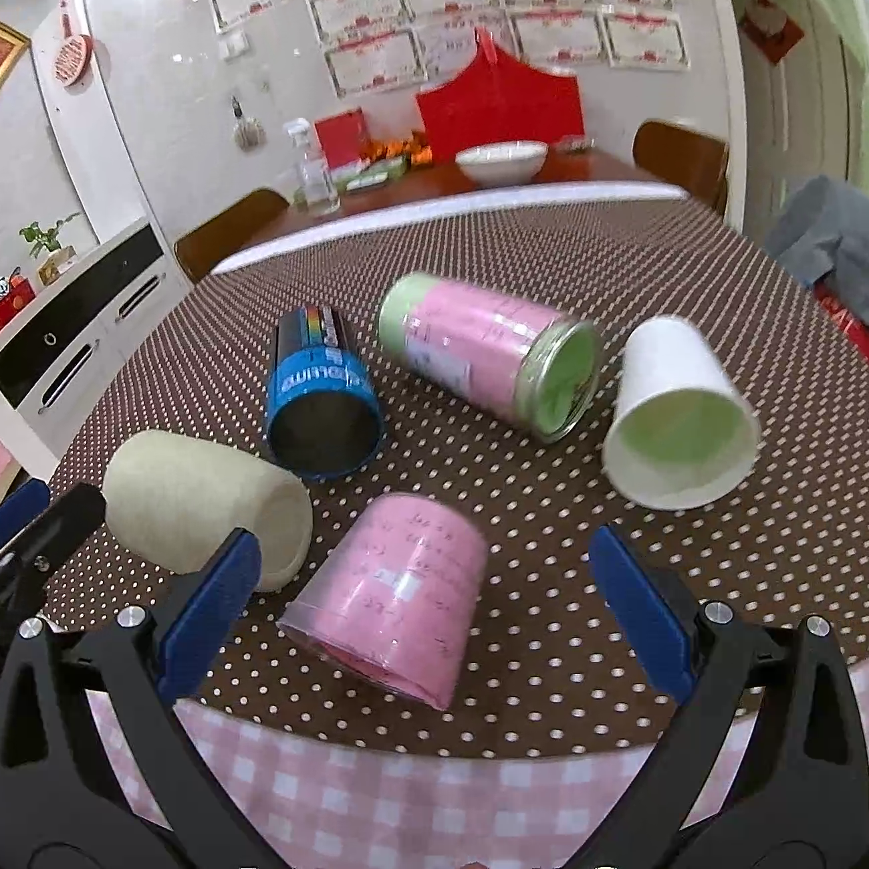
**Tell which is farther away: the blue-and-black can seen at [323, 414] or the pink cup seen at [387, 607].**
blue-and-black can

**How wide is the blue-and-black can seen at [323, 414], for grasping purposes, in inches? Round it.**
2

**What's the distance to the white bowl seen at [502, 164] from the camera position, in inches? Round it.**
23

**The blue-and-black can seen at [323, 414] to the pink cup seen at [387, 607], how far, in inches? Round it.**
5

